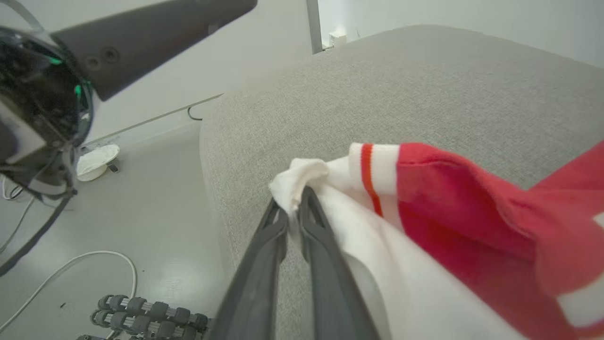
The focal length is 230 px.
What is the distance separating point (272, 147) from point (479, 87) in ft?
0.732

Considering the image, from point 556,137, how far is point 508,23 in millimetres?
492

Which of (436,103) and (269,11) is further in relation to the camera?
(269,11)

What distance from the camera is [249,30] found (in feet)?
2.812

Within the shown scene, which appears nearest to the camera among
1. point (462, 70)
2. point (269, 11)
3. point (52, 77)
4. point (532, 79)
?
point (52, 77)

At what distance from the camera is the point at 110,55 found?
3.34 inches

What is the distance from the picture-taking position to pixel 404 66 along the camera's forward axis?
0.973 ft

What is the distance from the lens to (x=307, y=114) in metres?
0.286

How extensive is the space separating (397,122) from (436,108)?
0.039 meters

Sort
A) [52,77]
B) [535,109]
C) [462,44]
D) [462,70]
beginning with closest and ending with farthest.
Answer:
[52,77] → [535,109] → [462,70] → [462,44]

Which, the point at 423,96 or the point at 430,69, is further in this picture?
the point at 430,69

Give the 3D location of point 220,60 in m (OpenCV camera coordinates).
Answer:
(-0.314, -0.488, 0.886)

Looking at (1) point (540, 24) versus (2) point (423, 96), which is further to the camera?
(1) point (540, 24)

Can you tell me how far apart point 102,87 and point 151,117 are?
97.3 cm

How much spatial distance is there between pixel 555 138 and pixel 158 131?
1108 millimetres

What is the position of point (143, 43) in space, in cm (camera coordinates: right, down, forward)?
(-6.4, -5.8, 9.0)

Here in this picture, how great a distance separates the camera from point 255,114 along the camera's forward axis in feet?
1.093

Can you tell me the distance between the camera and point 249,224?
20.2 centimetres

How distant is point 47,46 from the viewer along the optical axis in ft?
0.249

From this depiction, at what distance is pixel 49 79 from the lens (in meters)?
0.077

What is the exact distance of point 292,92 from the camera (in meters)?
0.343

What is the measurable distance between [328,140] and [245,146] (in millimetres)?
109

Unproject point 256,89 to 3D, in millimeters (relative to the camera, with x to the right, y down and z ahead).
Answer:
(-78, -168, 397)
